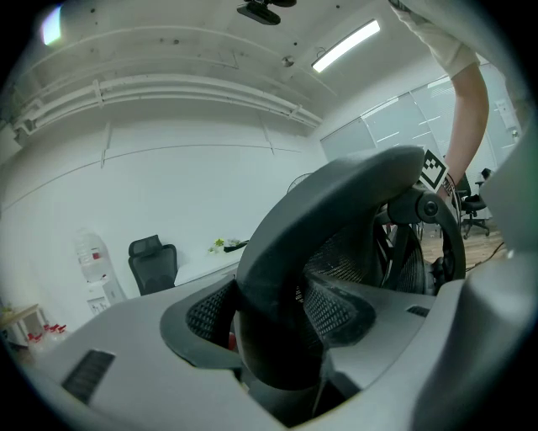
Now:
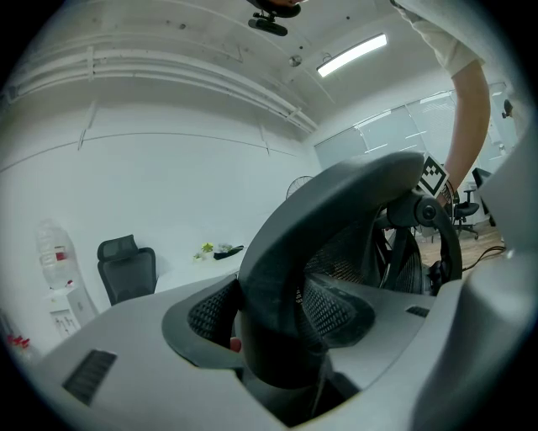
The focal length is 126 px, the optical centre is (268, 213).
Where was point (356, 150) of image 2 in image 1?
[363, 142]
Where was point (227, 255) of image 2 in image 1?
[235, 248]
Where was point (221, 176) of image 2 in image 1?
[229, 179]
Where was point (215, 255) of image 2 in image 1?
[225, 248]
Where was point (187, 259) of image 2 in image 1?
[202, 252]
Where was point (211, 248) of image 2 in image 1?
[222, 243]
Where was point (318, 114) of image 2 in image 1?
[321, 107]
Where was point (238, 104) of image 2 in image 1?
[241, 108]
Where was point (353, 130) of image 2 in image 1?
[358, 122]
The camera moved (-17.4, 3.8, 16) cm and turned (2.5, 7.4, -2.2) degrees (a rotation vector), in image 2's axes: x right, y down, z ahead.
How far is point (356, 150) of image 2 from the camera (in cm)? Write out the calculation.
In image 1: (363, 142)
Lens distortion: too large to triangulate
Estimated depth ~ 235.9 cm
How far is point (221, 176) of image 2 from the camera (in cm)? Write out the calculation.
In image 1: (229, 179)
Lens distortion: small
Corrected for the turn = (229, 179) rotated by (-2.5, -7.4, 2.2) degrees = (212, 181)
Shift in x = 212 - 221 = -9 px, too small to triangulate
Estimated depth ~ 153.3 cm
